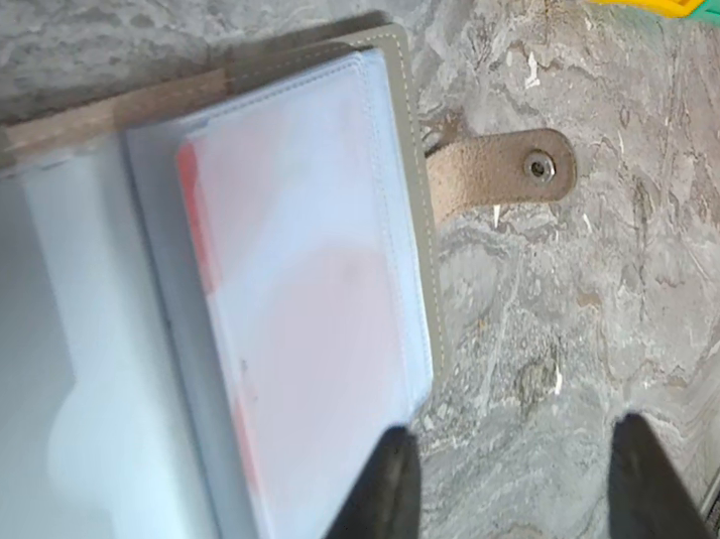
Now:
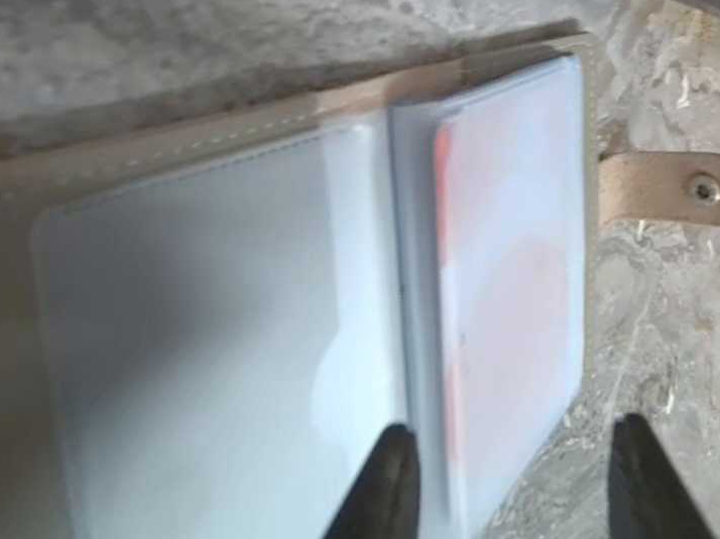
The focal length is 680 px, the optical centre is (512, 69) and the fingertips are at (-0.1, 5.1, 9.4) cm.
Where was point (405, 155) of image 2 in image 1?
[147, 180]
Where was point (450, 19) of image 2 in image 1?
[207, 27]
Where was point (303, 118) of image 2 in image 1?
out of view
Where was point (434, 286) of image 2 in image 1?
[202, 315]
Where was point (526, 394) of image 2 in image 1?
[349, 407]
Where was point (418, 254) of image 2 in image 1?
[180, 283]
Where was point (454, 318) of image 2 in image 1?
[232, 346]
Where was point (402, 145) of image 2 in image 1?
[141, 170]
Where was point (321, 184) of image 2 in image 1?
[25, 227]
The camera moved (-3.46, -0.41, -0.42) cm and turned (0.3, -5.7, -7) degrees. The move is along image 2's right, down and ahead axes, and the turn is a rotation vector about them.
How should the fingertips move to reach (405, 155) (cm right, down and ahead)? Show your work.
Match in image 1: (147, 180)
Lens distortion: small
Corrected for the turn = (147, 180) rotated by (-0.3, 5.7, 7) degrees = (219, 139)
Shift in x = 219 − 405 = -186 px
Pixels from centre = 219 − 512 = -293 px
Depth = (focal length × move right − pixels from centre × move ahead) ÷ shift = (680 × (-3.46) − (-293) × (-0.42)) ÷ (-186) = (-2352.8 − 123.06) ÷ (-186) = -2475.86 ÷ (-186) = 13.3 cm
Right of the camera = (x − centre x) × depth ÷ focal length = (405 − 512) × 13.3 ÷ 680 = -2.1 cm
Down from the camera = (y − centre y) × depth ÷ focal length = (155 − 69) × 13.3 ÷ 680 = 1.7 cm
Offset = (right, down, depth) − fingertips = (-2.1, 1.7, 13.3) − (-0.1, 5.1, 9.4) = (-2.0, -3.4, 3.9) cm
Between the fingers? no
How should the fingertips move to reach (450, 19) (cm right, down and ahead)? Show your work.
Match in image 1: (207, 27)
Lens distortion: small
Corrected for the turn = (207, 27) rotated by (-0.3, 5.7, 7) degrees = (292, 1)
Shift in x = 292 − 450 = -158 px
Pixels from centre = 292 − 512 = -220 px
Depth = (focal length × move right − pixels from centre × move ahead) ÷ shift = (680 × (-3.46) − (-220) × (-0.42)) ÷ (-158) = (-2352.8 − 92.4) ÷ (-158) = -2445.2 ÷ (-158) = 15.5 cm
Right of the camera = (x − centre x) × depth ÷ focal length = (450 − 512) × 15.5 ÷ 680 = -1.4 cm
Down from the camera = (y − centre y) × depth ÷ focal length = (19 − 69) × 15.5 ÷ 680 = -1.1 cm
Offset = (right, down, depth) − fingertips = (-1.4, -1.1, 15.5) − (-0.1, 5.1, 9.4) = (-1.3, -6.2, 6.1) cm
Between the fingers? no
